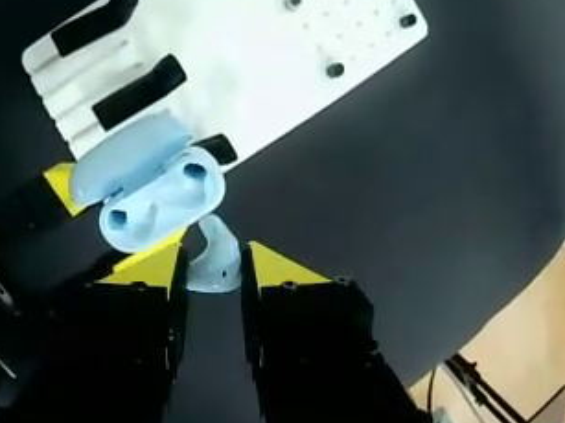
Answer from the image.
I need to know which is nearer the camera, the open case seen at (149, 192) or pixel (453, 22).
the open case seen at (149, 192)
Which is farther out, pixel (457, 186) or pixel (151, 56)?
pixel (457, 186)
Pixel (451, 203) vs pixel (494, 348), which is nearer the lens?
pixel (451, 203)
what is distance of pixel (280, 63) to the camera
11 in
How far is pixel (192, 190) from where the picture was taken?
5 in
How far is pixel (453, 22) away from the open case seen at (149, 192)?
12 in
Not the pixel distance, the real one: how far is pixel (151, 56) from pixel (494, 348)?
38 in
